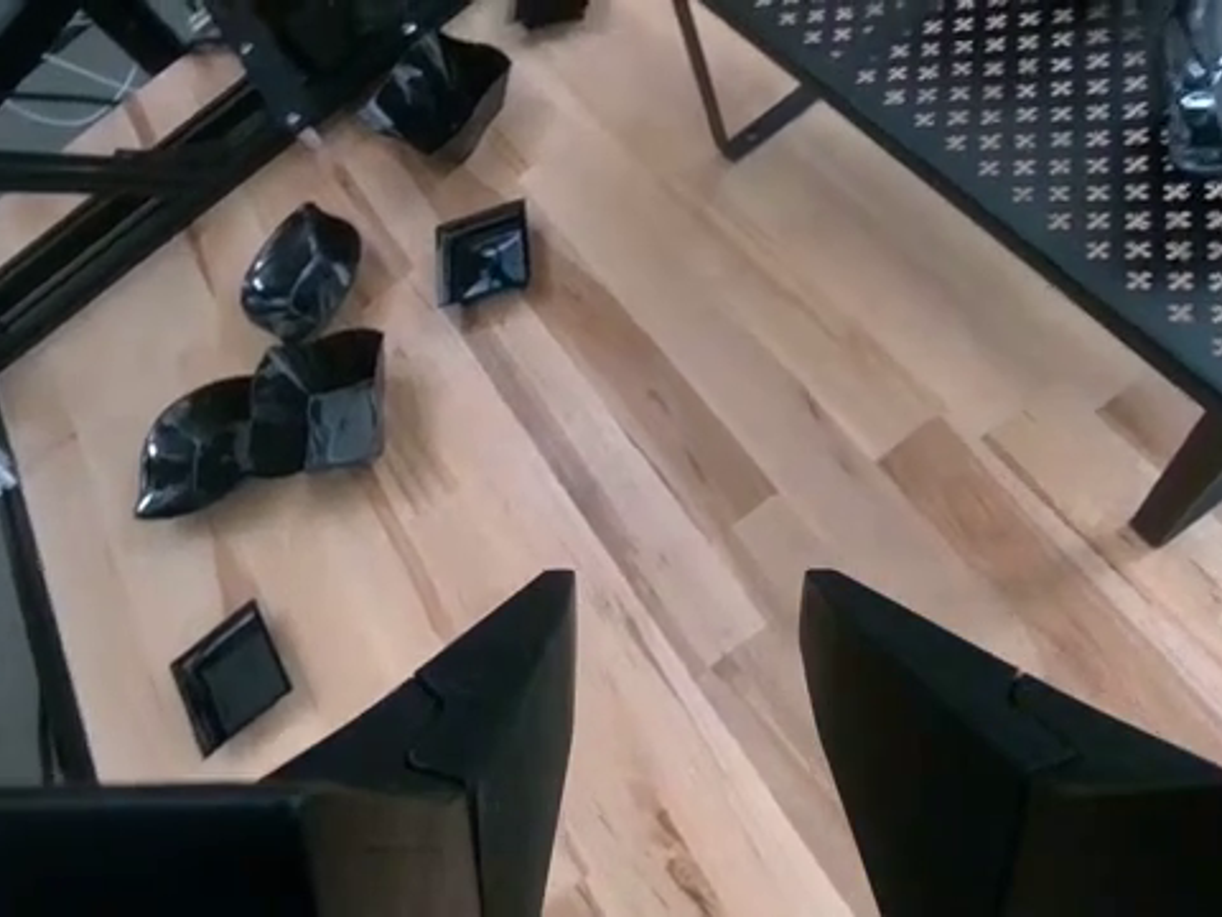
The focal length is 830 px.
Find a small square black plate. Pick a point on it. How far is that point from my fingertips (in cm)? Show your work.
Where the fingertips would meet: at (702, 599), depth ≈ 10.9 cm
Small square black plate: at (230, 673), depth ≈ 45.8 cm
Forward = object depth − fingertip depth = 45.8 − 10.9 = 34.9 cm
Right of the fingertips ≈ -22.9 cm
Down from the fingertips ≈ 10.2 cm
Total distance = √(forward² + right² + down²) = √(34.9² + (-22.9)² + 10.2²) = 43.0 cm
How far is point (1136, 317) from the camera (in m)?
0.253
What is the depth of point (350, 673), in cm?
44.5
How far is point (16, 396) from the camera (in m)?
0.614
